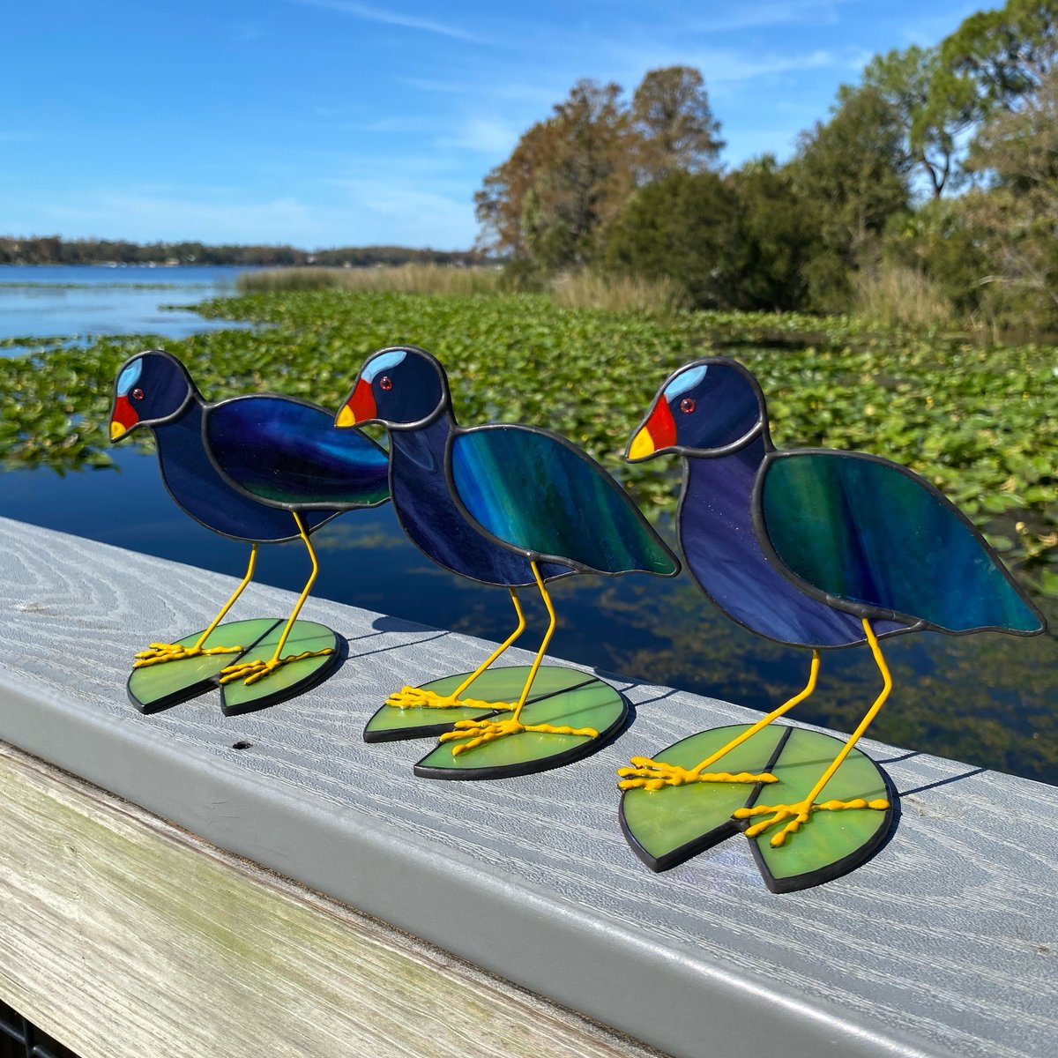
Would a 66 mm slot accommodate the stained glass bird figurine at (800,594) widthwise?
No
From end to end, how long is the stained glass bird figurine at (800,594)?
178 mm
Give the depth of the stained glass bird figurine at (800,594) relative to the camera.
535 mm
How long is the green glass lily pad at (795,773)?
95 mm
